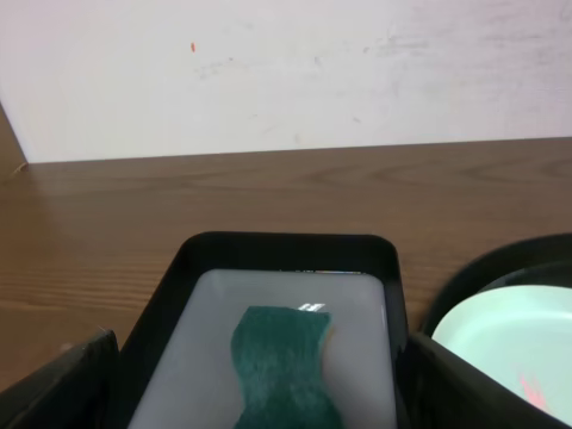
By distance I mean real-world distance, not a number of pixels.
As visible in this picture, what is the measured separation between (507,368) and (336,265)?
0.480ft

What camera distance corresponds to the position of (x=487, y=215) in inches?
16.69

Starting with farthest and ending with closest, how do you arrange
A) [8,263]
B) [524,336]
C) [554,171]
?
[554,171] → [8,263] → [524,336]

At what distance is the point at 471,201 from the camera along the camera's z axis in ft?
1.48

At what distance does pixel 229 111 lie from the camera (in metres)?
0.59

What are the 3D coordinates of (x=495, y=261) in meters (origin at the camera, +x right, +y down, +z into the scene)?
(0.178, 0.040, 0.341)

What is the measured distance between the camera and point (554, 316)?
292mm

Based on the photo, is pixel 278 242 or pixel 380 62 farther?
pixel 380 62

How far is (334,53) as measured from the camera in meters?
0.53

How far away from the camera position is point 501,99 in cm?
55.4

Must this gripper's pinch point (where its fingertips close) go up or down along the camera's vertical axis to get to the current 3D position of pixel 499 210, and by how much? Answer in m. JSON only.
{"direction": "up", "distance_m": 0.038}

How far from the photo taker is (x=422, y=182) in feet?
1.63

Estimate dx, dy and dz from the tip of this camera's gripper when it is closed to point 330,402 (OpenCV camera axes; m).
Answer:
(0.034, 0.078, 0.137)

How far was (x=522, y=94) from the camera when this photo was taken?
55.0 centimetres

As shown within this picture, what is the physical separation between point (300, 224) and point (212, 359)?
0.19 meters

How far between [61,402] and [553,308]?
1.067 ft

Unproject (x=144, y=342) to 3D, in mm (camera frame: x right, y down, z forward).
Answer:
(-105, 95, 279)

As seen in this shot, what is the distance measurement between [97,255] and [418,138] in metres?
0.47

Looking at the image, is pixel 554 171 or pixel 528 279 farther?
pixel 554 171

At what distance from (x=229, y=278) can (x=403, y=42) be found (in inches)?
15.35

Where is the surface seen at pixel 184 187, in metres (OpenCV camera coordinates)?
(-0.144, -0.038, 0.535)

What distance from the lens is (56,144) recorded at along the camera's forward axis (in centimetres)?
64.0

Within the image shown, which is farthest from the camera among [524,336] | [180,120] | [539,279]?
[180,120]

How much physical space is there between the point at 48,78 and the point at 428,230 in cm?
59.3

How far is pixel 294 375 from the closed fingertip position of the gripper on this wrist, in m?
0.16

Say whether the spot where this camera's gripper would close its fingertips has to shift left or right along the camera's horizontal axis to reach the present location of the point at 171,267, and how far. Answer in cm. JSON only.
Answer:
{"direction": "left", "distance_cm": 9.1}

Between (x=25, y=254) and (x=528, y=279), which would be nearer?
(x=528, y=279)
